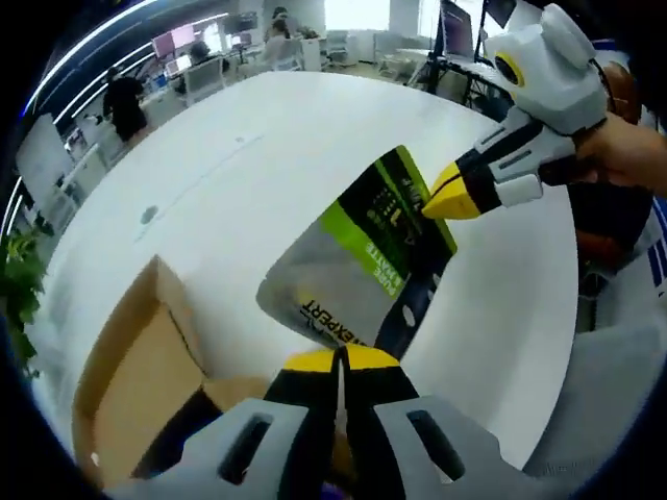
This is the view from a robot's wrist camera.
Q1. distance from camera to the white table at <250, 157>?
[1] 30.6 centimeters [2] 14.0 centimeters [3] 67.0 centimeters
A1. 1

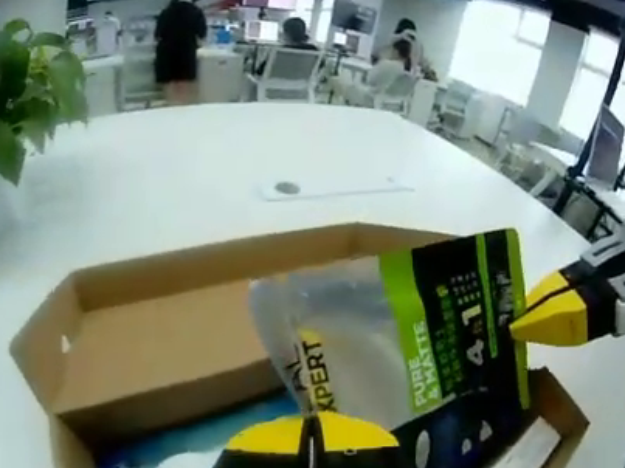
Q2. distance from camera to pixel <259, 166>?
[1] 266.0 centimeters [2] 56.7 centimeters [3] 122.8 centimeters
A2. 2

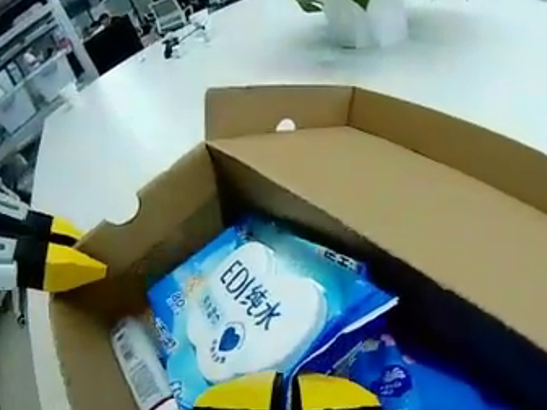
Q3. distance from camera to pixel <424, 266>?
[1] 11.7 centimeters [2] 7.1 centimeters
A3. 1

